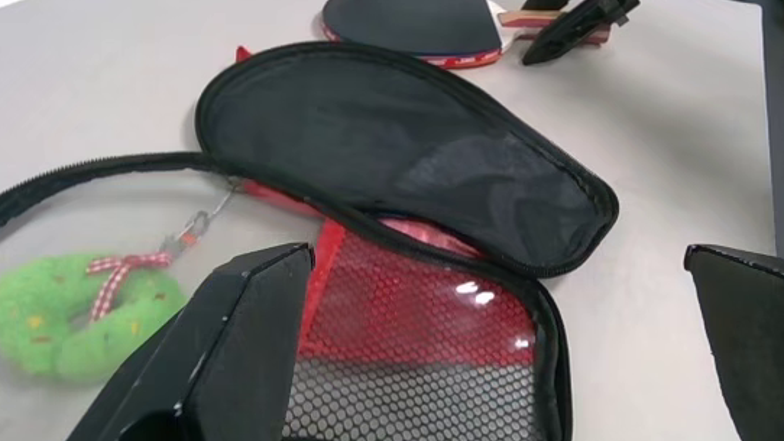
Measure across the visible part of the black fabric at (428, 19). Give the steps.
True span ≈ 14.8 cm
Edge pixels: (323, 19), (492, 19)
Span in pixels = 492 - 323 = 169 px
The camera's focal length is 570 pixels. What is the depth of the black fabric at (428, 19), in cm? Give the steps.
Depth = focal length * true span / span in pixels = 570 * 14.8 / 169 = 49.9 cm
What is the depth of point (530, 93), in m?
0.43
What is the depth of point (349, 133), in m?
0.35
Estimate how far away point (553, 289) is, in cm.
28.2
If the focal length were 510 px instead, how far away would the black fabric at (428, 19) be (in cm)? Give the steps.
Depth = focal length * true span / span in pixels = 510 * 14.8 / 169 = 44.7 cm
